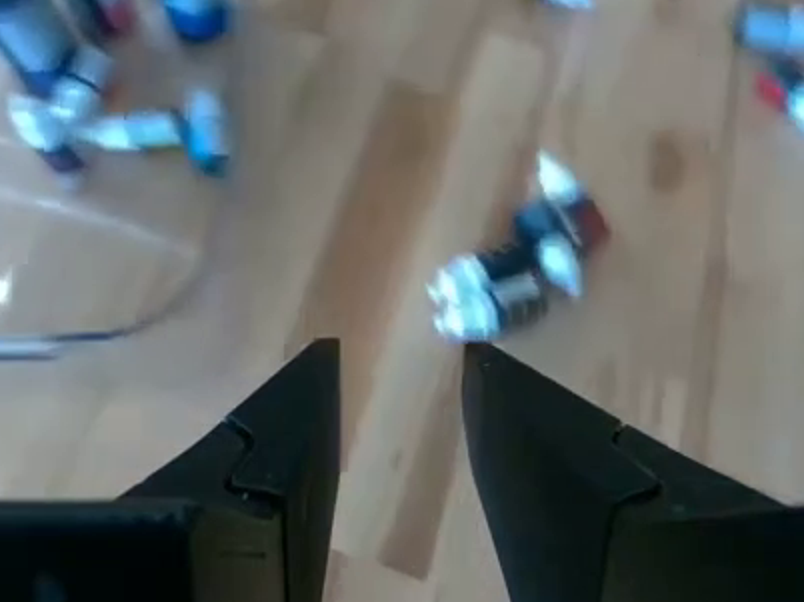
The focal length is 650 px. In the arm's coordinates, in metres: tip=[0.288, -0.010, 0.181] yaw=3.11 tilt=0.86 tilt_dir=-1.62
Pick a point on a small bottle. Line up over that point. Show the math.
Small bottle: at (505, 307)
Going straight down, the gripper lands at: (371, 519)
Offset right in the image: about 0.060 m
Offset up in the image: about 0.086 m
Image right, in the arm's axes = (cos(yaw), sin(yaw)) = (cos(3.11), sin(3.11)) = (-1.000, 0.032)
Image up, in the arm's axes = (-sin(yaw), cos(yaw)) = (-0.032, -1.000)
Move = offset right * image right + offset up * image up = 0.060 * (-1.000, 0.032) + 0.086 * (-0.032, -1.000) = (-0.063, -0.084) m
Goal = tip + move = (0.288, -0.010) + (-0.063, -0.084) = (0.225, -0.094) m
Length of the move = sqrt((-0.063)^2 + (-0.084)^2) = 0.105 m
Lined up before moving (within 0.02 m)? 0.105 >= 0.02, so no
